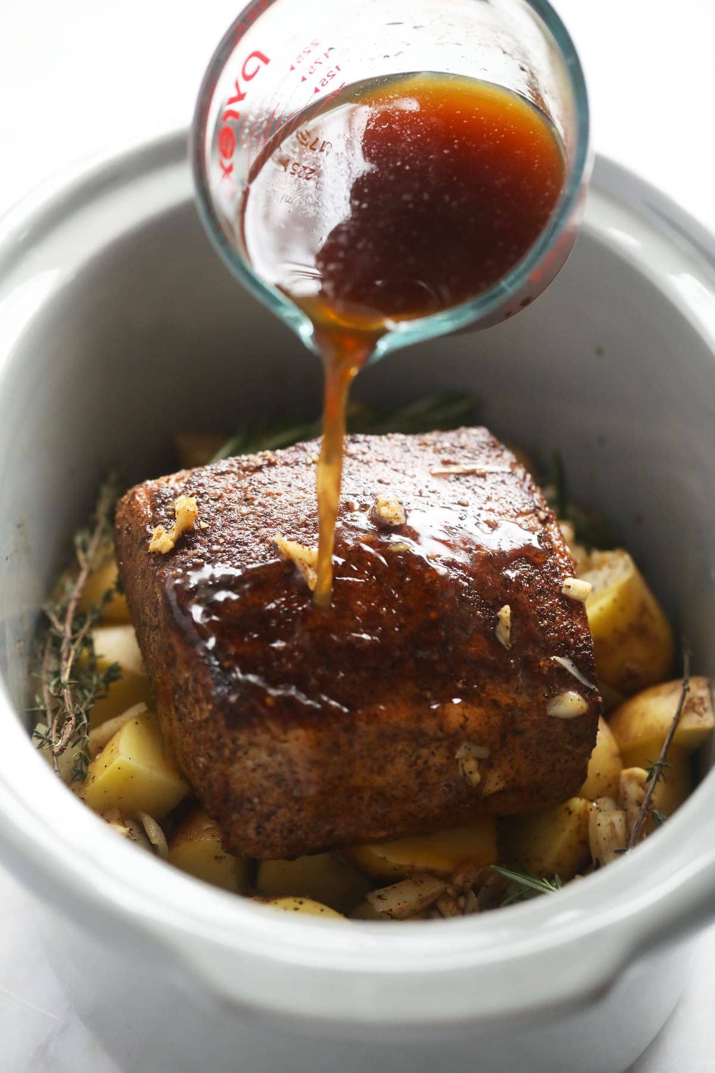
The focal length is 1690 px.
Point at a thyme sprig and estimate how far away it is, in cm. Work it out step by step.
Pixel: (75, 647)
Edge pixels: (58, 774), (105, 482)
Size in the image = √((105 − 58)² + (774 − 482)²) = 296 px
Real size ≈ 8.8 cm
Depth = focal length × real size / size in the image = 1690 × 8.8 / 296 = 50.2 cm
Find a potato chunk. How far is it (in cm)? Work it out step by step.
Pixel: (429, 851)
Edge pixels: (354, 863), (496, 840)
Size in the image = √((496 − 354)² + (863 − 840)²) = 144 px
Real size ≈ 3.9 cm
Depth = focal length × real size / size in the image = 1690 × 3.9 / 144 = 45.8 cm
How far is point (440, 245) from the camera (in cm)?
41.5
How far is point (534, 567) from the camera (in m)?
0.461
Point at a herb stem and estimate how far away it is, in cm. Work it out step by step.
Pixel: (662, 754)
Edge pixels: (630, 849), (686, 645)
Size in the image = √((686 − 630)² + (849 − 645)²) = 212 px
Real size ≈ 5.8 cm
Depth = focal length × real size / size in the image = 1690 × 5.8 / 212 = 46.2 cm
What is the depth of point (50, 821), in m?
0.390
